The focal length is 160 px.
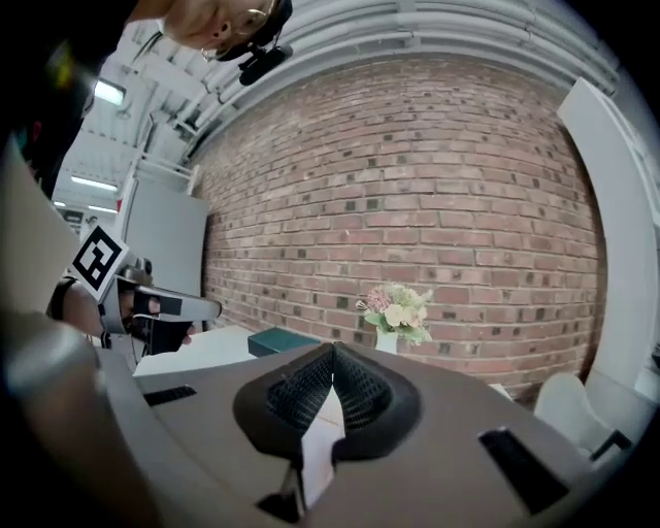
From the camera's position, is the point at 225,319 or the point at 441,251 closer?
the point at 441,251

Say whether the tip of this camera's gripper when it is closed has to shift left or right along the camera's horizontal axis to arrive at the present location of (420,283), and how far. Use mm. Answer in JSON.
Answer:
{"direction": "right", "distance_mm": 293}

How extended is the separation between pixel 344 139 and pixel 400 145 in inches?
10.02

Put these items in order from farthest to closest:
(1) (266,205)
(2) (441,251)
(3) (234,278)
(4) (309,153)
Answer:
(3) (234,278)
(1) (266,205)
(4) (309,153)
(2) (441,251)

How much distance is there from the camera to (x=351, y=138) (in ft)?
1.928

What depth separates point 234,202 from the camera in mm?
888

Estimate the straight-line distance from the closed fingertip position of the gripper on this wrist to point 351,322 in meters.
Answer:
0.471

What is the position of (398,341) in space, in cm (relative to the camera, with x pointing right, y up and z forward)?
(22.6, -26.2, 47.3)

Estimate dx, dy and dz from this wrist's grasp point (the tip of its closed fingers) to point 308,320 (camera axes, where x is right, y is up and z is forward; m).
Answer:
(-0.086, -0.175, 0.508)

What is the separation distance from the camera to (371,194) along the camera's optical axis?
542 millimetres

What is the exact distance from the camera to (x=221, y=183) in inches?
39.57

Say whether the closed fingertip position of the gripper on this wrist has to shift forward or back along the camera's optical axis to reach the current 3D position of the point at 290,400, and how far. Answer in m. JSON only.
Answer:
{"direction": "back", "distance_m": 0.045}

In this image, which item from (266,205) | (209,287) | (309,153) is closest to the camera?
(309,153)

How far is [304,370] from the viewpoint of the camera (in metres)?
0.073

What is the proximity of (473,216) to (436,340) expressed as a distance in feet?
1.420

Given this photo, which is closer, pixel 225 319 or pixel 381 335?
pixel 381 335

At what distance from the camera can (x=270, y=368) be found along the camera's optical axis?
68 millimetres

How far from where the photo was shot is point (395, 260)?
0.498m

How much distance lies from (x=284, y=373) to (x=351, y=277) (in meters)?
0.500

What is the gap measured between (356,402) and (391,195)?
587mm

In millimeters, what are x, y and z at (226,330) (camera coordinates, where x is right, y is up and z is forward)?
(-573, -359, 718)

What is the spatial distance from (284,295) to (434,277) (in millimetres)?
595

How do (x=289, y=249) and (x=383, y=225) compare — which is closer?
(x=383, y=225)

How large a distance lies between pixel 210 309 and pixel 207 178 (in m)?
1.674

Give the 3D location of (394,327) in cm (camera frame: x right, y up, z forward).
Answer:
(14.6, -14.6, 33.3)

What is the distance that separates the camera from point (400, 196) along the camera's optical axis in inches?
19.74

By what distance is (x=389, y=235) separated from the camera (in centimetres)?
51.0
